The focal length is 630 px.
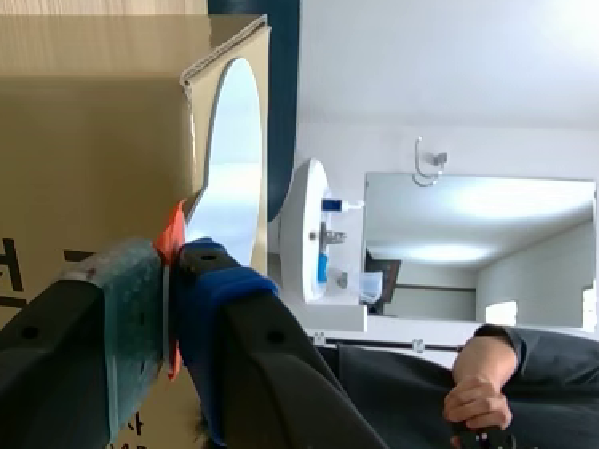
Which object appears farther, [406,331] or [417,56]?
[406,331]

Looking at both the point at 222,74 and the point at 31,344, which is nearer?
the point at 31,344

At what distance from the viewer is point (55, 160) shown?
137 mm

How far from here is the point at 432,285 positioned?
3.150 m

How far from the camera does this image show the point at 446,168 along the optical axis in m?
2.589

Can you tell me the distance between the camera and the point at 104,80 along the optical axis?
5.10 inches

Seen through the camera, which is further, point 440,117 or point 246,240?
point 440,117

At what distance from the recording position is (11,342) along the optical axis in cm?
7.9

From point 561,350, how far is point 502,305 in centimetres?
202.6

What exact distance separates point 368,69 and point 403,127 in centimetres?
51.5

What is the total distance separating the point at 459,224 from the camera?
2996 millimetres

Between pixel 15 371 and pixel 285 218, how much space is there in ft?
7.293

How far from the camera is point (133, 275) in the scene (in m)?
0.099

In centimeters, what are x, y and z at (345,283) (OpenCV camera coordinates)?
(18.3, 24.2, 257.9)

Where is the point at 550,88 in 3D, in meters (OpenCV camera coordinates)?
(0.842, -0.458, 2.229)

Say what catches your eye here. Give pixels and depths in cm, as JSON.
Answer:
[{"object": "white paddle disc", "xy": [235, 165], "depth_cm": 17.7}, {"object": "cardboard box", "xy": [13, 202], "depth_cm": 14.3}]

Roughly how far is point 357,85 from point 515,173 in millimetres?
738

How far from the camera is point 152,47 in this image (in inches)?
6.33
